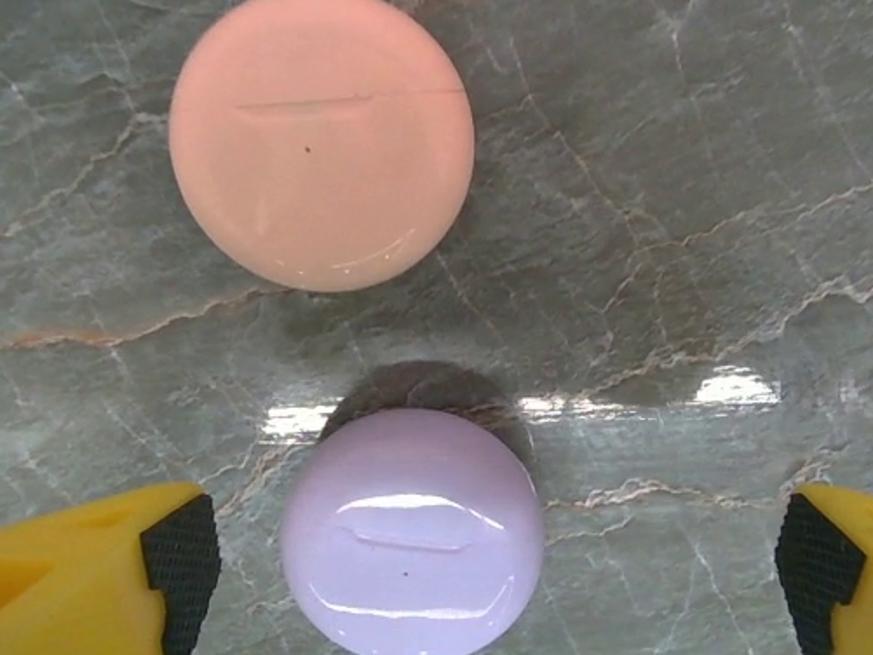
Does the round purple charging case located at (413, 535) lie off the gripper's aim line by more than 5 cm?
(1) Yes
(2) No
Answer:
(2)
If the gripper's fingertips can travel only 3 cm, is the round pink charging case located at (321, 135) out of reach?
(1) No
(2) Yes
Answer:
(2)
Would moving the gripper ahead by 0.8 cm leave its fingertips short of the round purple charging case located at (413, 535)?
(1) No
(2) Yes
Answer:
(2)
